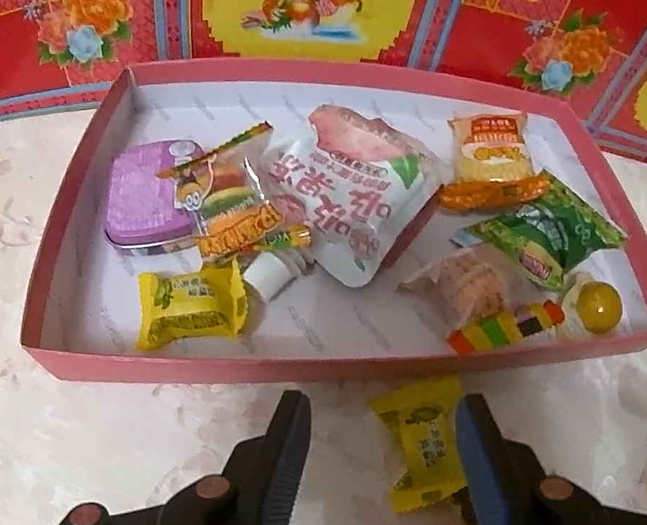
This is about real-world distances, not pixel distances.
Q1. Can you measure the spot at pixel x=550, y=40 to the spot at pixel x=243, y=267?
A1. 22.5 cm

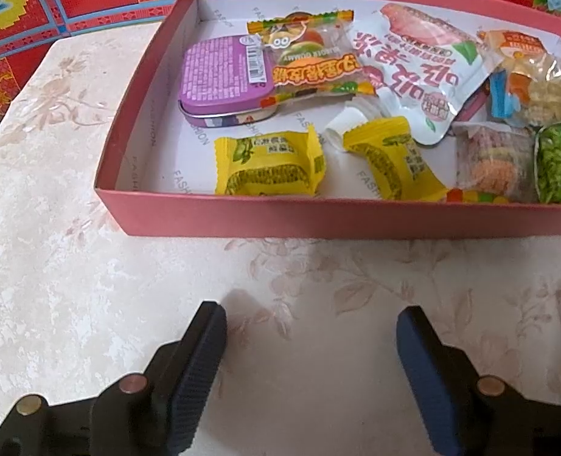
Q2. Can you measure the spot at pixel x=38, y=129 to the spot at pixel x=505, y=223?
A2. 24.2 cm

